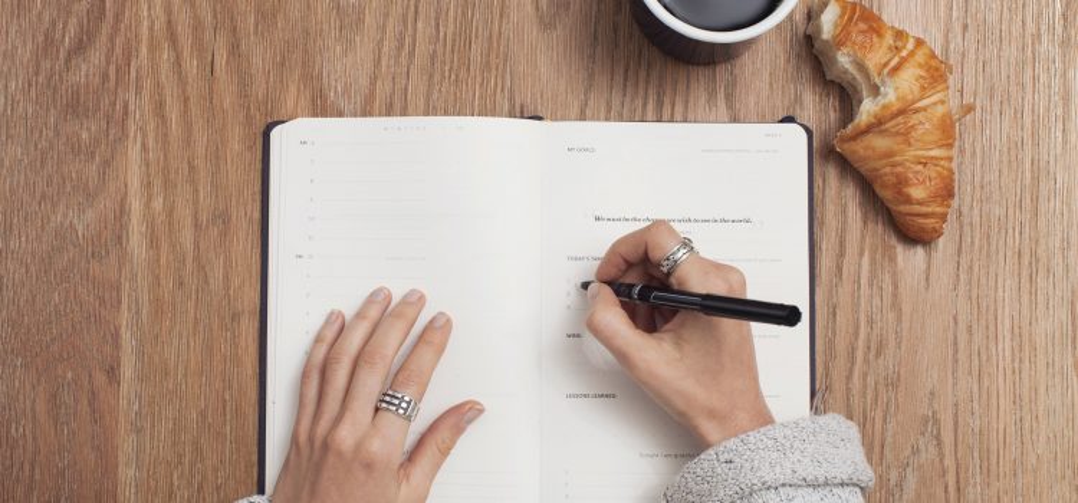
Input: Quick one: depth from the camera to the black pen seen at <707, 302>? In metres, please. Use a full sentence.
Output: Seen from the camera, the black pen seen at <707, 302> lies at a depth of 0.601 m.
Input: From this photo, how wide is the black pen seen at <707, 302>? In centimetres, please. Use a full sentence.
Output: The physical width of the black pen seen at <707, 302> comes out to 1.0 cm.
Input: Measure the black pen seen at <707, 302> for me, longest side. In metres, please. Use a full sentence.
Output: In the real world, the longest dimension of the black pen seen at <707, 302> is about 0.132 m.
